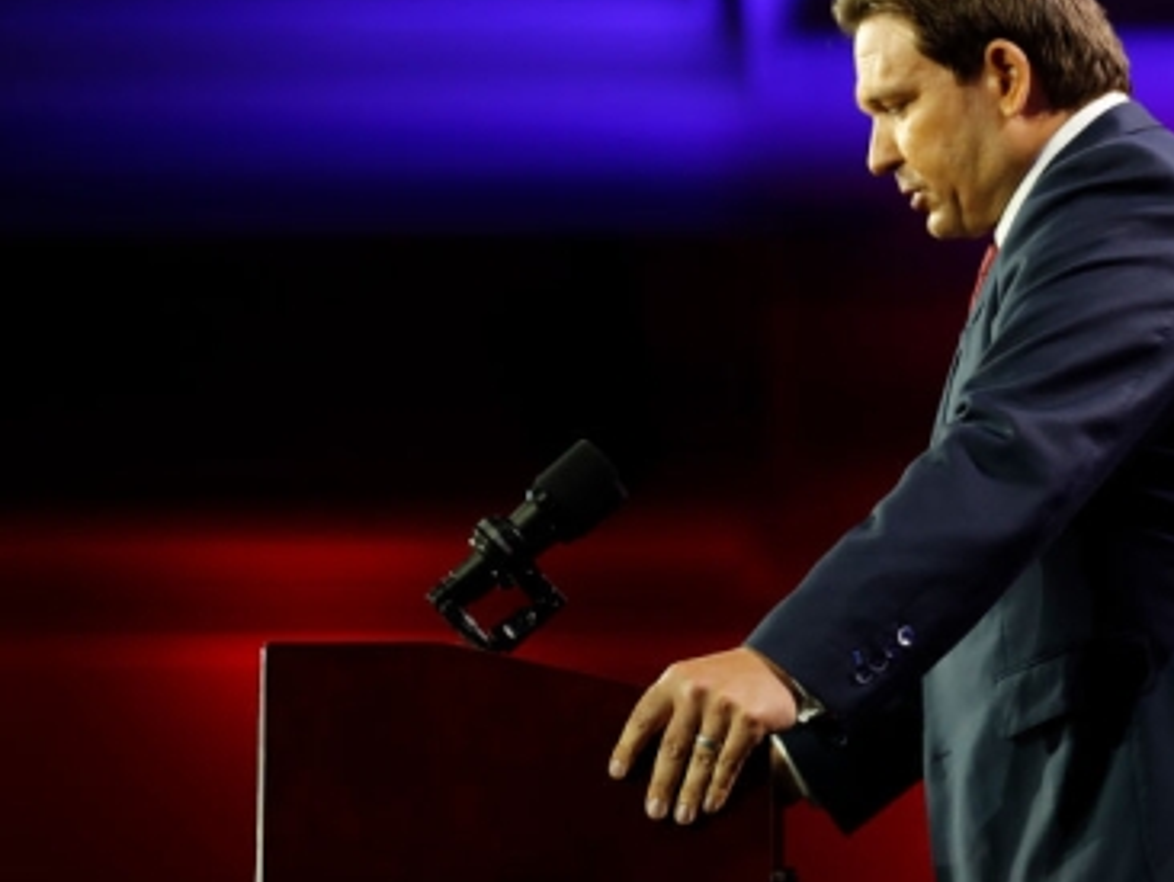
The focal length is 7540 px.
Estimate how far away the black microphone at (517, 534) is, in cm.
604.4
